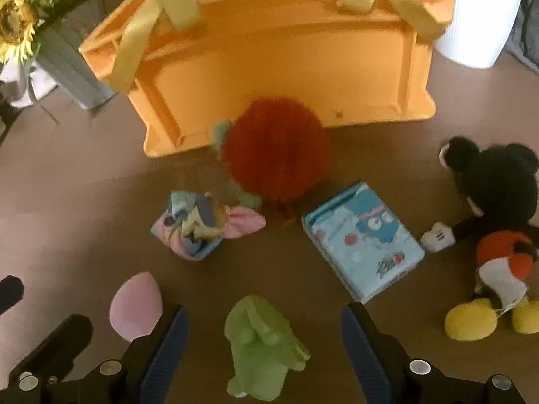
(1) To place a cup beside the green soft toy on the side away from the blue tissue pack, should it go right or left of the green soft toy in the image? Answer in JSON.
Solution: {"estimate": "left"}
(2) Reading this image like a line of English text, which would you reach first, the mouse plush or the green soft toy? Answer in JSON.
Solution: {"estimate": "the green soft toy"}
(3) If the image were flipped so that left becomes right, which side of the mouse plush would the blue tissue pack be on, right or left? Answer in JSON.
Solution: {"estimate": "right"}
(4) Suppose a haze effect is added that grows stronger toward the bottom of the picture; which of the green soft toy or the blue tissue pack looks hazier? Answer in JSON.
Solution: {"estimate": "the green soft toy"}
